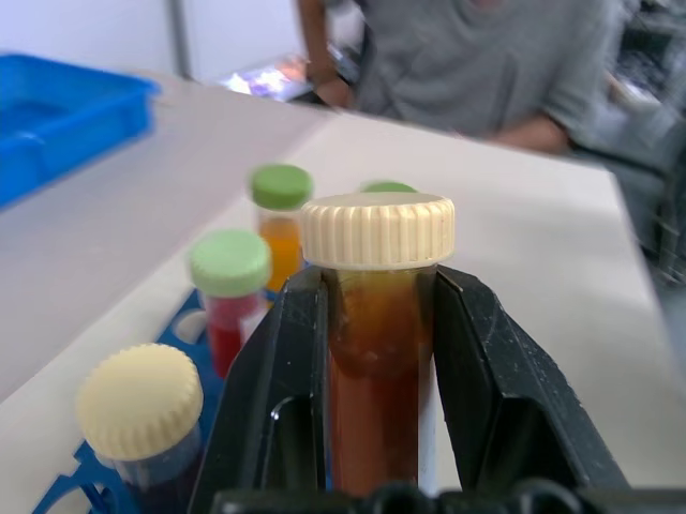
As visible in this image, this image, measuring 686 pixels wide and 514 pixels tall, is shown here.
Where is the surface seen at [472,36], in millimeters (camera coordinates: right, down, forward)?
(248, -424, 799)

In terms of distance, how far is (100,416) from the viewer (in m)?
0.13

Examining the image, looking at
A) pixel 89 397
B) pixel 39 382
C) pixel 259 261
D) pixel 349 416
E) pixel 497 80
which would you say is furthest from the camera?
pixel 497 80

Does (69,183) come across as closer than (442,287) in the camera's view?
No

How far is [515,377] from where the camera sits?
0.202ft

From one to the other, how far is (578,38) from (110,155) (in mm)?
828

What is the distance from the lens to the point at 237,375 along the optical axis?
6.3cm

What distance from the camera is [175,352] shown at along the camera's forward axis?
14.3cm

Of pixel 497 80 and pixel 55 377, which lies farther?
pixel 497 80

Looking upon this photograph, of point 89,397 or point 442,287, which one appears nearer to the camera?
point 442,287

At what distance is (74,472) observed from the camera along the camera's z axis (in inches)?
7.71

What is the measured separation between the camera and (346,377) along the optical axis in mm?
92

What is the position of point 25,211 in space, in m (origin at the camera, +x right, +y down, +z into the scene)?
(-0.294, -0.043, 0.386)

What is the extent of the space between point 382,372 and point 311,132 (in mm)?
556

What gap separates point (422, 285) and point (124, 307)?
27.9cm

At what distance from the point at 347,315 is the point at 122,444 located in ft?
0.31

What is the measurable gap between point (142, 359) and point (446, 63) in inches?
33.73

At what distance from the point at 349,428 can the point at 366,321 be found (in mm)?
27

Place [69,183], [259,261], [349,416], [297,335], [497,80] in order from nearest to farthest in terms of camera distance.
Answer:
1. [297,335]
2. [349,416]
3. [259,261]
4. [69,183]
5. [497,80]

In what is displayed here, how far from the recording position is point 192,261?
188 mm

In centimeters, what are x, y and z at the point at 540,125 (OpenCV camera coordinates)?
(40.2, -26.9, 84.9)

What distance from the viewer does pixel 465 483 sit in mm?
71

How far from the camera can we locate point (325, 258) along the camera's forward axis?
0.08 meters
